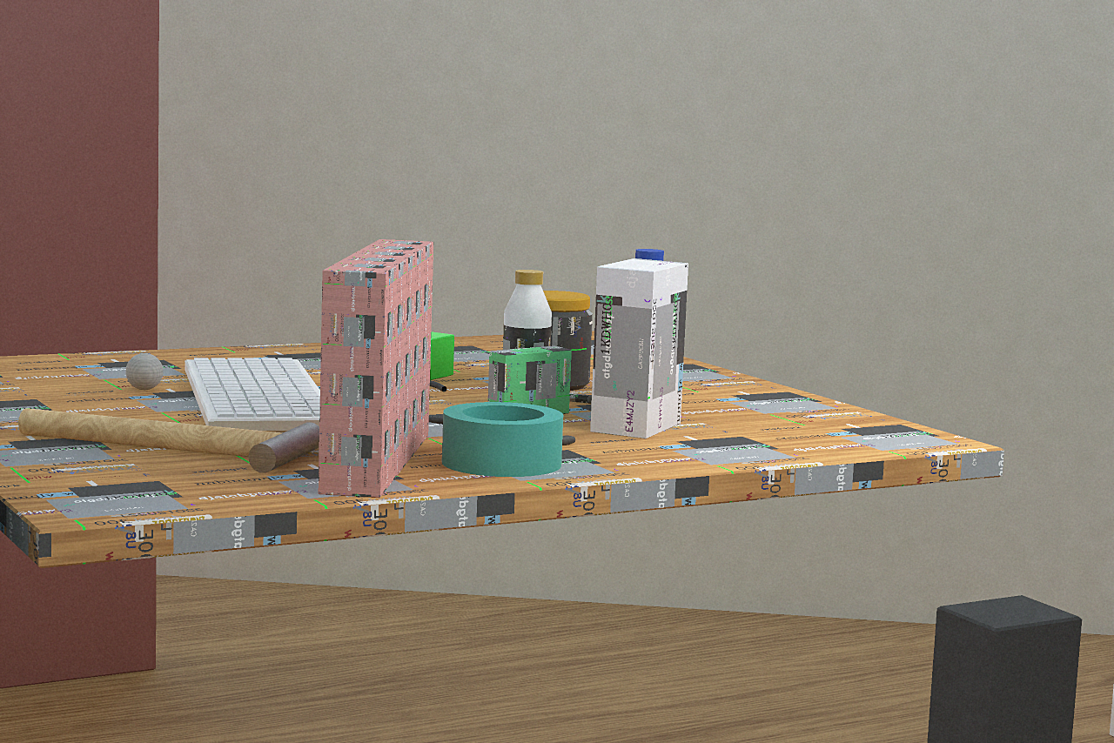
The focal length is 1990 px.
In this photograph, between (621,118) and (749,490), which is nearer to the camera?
(749,490)

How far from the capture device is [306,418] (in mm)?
1954

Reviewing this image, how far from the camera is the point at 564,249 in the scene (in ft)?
14.649

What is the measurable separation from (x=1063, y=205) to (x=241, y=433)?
2.917 m

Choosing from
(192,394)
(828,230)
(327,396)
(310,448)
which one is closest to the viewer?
(327,396)

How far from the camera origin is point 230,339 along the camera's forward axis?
4.572 meters

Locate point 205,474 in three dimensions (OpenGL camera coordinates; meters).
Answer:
(-0.310, -0.091, -1.753)

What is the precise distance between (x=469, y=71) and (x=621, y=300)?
2.530m

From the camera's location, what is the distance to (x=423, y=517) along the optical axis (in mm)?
1698

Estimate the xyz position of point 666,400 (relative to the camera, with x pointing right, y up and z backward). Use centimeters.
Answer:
(11.1, -3.0, -202.7)

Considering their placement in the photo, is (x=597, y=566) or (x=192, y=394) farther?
(x=597, y=566)

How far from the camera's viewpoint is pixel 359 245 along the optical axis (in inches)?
177.48

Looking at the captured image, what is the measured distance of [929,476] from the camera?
1.968 m

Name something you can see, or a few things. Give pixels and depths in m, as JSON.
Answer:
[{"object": "box", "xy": [374, 365], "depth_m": 1.671}]

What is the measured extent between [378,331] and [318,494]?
15.1 centimetres

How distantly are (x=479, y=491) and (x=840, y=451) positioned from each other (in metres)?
0.422

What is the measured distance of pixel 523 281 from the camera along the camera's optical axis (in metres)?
2.120

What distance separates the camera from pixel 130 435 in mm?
1846
